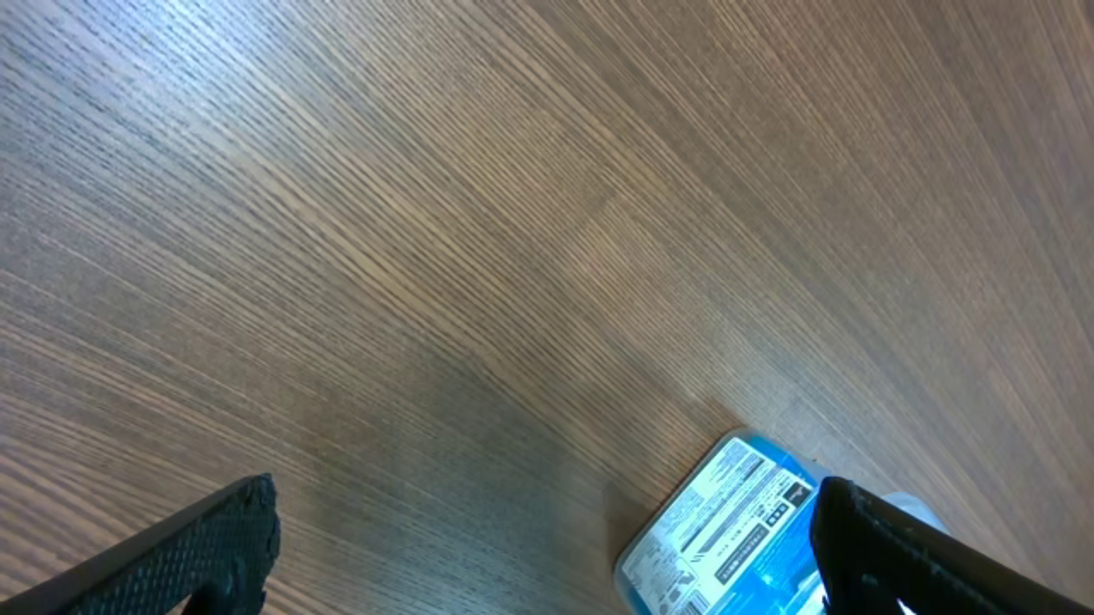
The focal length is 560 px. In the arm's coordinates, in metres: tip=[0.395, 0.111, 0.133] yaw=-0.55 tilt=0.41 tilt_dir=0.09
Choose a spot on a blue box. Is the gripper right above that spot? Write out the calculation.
Blue box: pixel (727, 523)
Where the gripper would land: (428, 318)
Error right in the image ≈ 0.134 m
Error up in the image ≈ -0.104 m
Image right, in the arm's axes = (cos(yaw), sin(yaw)) = (cos(-0.55), sin(-0.55)) = (0.853, -0.523)
Image up, in the arm's axes = (-sin(yaw), cos(yaw)) = (0.523, 0.853)
Move = error right × image right + error up × image up = 0.134 × (0.853, -0.523) + (-0.104) × (0.523, 0.853) = (0.060, -0.159) m
Goal = tip + move = (0.395, 0.111) + (0.060, -0.159) = (0.455, -0.048) m
Length of the move = √(0.060² + (-0.159)²) = 0.170 m
Lined up (within 0.02 m)? 0.170 ≥ 0.02, so no
